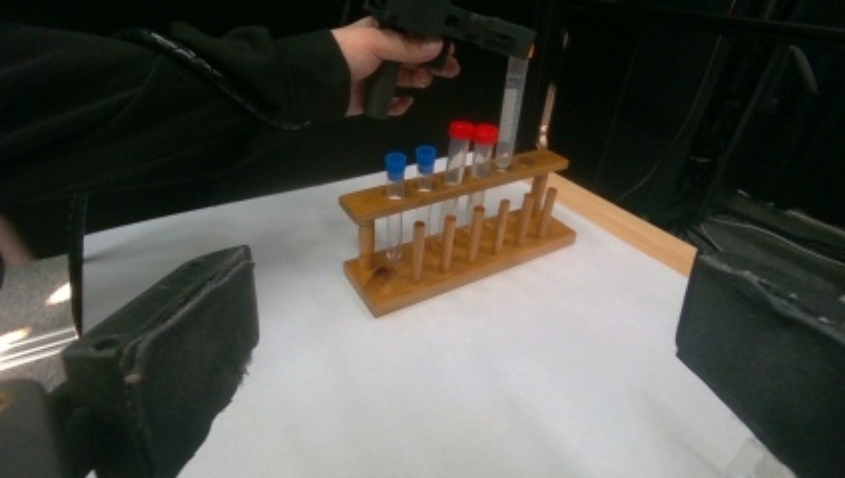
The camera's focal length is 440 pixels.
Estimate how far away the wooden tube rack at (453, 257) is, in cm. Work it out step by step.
Real size ≈ 19.3 cm
Edge pixels: (359, 255), (550, 212)
Size in the image = √((550 - 359)² + (255 - 212)²) = 196 px
Depth = focal length × real size / size in the image = 440 × 19.3 / 196 = 43.3 cm
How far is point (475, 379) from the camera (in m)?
0.32
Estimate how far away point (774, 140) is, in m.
1.73
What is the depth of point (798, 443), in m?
0.06
